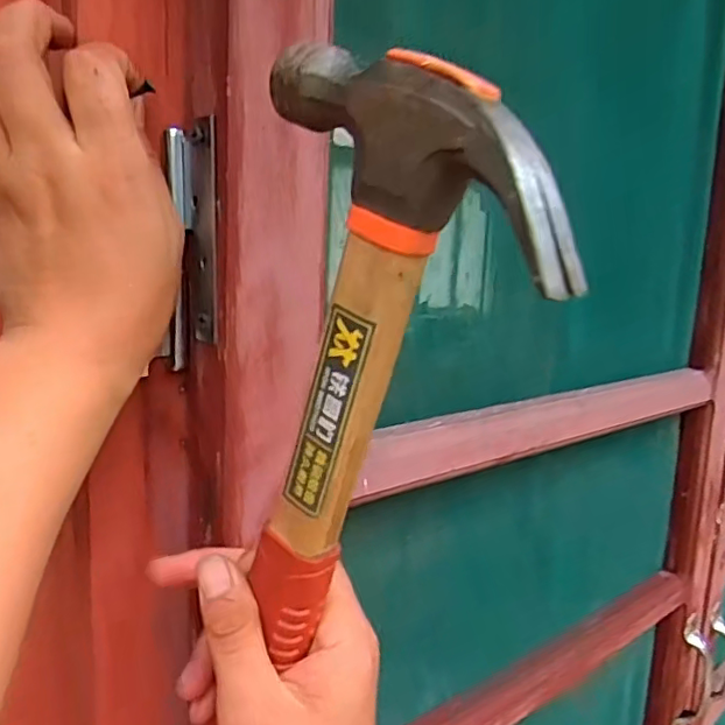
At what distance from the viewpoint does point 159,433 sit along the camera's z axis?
32.1 cm

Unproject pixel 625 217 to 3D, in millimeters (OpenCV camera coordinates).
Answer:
(228, -126, 573)

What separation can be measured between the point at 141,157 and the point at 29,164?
1.52 inches

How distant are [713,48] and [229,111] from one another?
0.550 m

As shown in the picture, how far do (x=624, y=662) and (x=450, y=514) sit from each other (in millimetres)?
402

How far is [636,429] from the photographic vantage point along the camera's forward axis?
25.13 inches

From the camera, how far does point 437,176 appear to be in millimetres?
177

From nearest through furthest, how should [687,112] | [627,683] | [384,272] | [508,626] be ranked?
[384,272]
[508,626]
[687,112]
[627,683]

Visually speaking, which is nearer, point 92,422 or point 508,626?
point 92,422

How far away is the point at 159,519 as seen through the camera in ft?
1.071

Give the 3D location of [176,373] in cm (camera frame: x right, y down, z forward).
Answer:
(-9.0, 0.5, 31.9)

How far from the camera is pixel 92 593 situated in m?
0.309

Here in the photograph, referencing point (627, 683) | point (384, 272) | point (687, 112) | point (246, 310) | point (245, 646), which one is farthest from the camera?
point (627, 683)

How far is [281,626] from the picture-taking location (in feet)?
0.793

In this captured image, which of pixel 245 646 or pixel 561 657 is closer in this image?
pixel 245 646

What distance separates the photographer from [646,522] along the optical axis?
2.214 feet

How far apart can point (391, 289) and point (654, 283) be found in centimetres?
48.3

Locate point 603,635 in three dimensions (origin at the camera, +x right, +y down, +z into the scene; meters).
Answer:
(0.222, 0.252, 0.610)

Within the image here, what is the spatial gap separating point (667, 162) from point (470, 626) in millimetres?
438

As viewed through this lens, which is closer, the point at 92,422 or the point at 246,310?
the point at 92,422

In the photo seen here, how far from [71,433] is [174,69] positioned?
0.553ft

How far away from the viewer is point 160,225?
0.262m

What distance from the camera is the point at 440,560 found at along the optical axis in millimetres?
451
